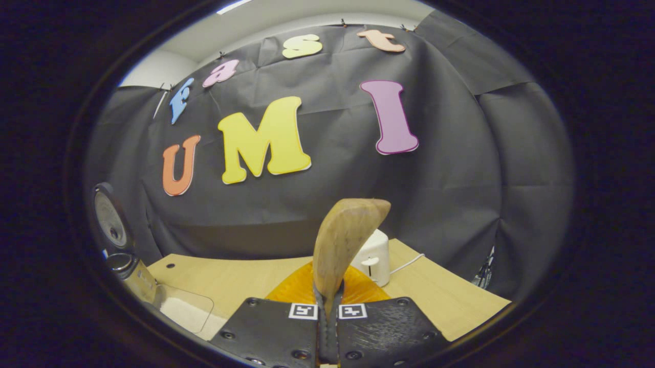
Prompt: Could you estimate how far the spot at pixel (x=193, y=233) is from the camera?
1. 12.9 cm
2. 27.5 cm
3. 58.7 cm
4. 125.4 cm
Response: 3. 58.7 cm

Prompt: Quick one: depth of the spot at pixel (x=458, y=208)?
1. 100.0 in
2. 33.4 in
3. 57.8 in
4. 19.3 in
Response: 4. 19.3 in

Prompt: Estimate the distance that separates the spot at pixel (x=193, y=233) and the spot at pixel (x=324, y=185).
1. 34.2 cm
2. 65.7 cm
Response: 2. 65.7 cm

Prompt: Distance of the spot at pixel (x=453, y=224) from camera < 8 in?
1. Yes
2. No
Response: 2. No

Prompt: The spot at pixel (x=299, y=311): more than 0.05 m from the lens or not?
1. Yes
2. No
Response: 1. Yes

